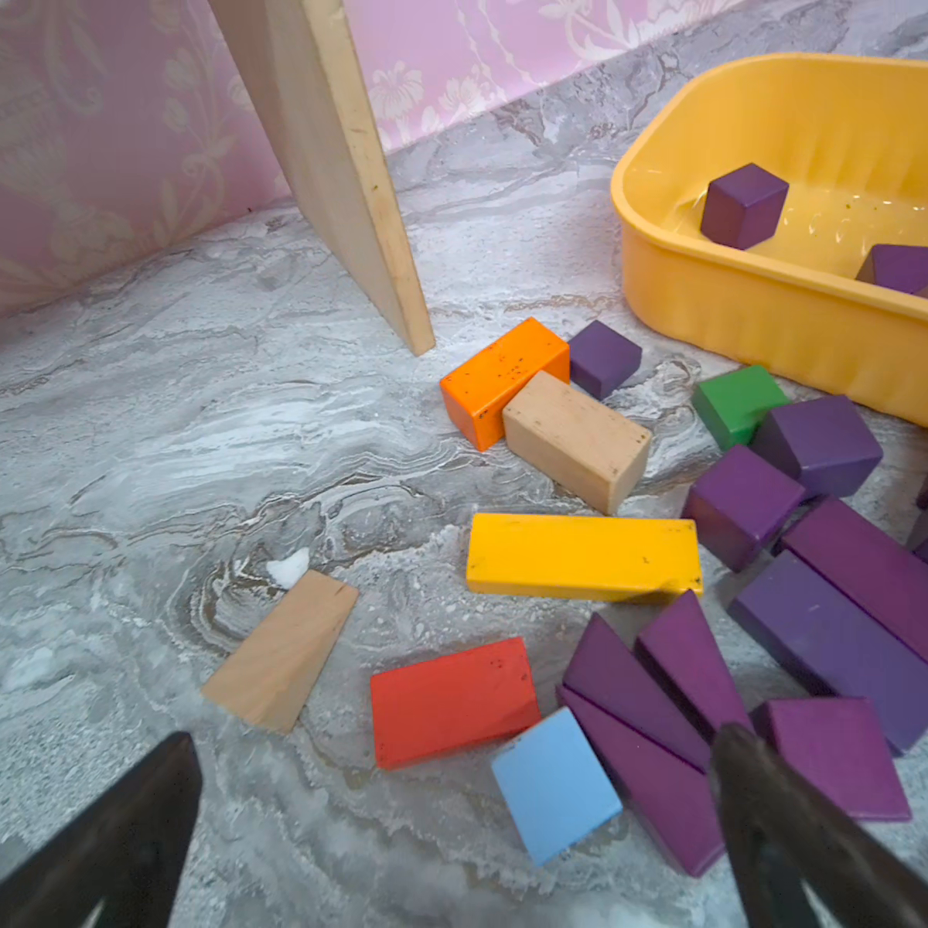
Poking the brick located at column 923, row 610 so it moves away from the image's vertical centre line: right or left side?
left

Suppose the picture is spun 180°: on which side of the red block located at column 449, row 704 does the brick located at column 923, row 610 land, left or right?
left

